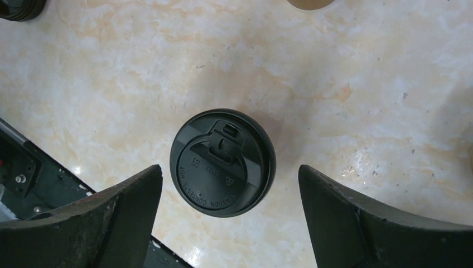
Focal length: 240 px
Input: Determine the axial distance between the fingertips and the black lid. (in inches)
Output: 1.2 inches
Input: For the black lid, what's the left/right correction for the gripper? (in inches)
Output: 0.3 inches to the left
